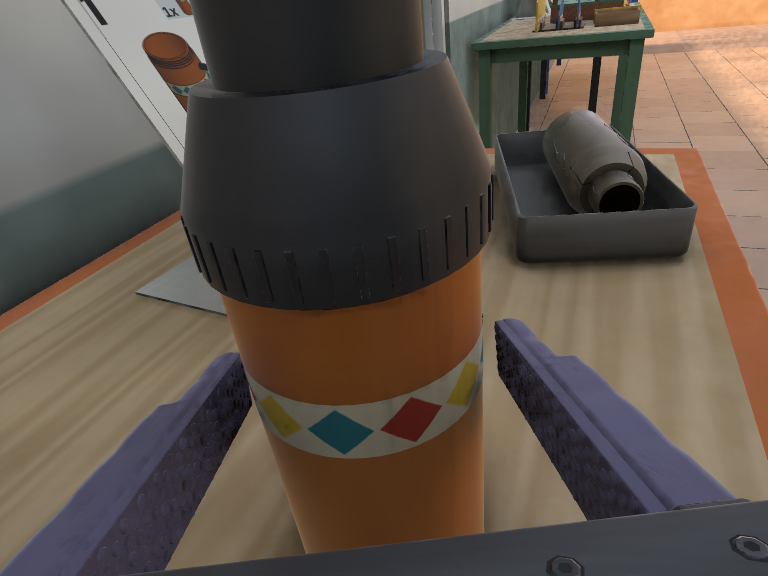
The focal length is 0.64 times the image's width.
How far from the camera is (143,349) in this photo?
388mm

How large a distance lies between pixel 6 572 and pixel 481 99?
2.259m

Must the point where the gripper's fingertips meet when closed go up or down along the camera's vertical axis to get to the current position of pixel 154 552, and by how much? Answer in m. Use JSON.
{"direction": "down", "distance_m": 0.031}

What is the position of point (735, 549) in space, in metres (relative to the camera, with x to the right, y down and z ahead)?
(0.045, 0.034, 0.064)

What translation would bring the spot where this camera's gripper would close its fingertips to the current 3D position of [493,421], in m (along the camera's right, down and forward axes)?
(0.068, 0.046, 0.081)

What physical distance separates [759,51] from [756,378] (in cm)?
646.5

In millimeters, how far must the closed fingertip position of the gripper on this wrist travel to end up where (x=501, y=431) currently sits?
114

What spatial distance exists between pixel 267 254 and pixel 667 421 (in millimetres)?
255

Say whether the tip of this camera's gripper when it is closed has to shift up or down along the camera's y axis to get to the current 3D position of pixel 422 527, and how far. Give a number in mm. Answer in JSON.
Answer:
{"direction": "down", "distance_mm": 52}

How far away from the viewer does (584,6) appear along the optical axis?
220.3 cm

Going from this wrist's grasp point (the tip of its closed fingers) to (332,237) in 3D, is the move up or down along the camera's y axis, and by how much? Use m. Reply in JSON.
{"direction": "up", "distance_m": 0.042}

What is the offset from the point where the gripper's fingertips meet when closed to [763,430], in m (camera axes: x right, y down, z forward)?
(0.204, 0.044, 0.056)

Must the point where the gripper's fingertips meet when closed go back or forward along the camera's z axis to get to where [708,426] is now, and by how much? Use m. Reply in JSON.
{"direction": "forward", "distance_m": 0.062}

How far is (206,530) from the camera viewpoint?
0.813 ft

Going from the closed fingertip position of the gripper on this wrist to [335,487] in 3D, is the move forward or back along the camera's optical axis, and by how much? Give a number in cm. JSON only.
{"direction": "back", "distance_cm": 4.5}

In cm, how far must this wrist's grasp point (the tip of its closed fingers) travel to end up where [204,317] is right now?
25.7

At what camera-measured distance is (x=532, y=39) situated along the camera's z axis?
1919mm

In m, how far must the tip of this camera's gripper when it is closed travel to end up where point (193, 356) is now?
0.217

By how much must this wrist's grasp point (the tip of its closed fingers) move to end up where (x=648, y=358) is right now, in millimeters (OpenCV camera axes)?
(173, 14, 111)

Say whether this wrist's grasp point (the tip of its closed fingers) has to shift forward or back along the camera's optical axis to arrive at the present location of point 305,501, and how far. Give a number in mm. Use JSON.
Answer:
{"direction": "back", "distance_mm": 31}
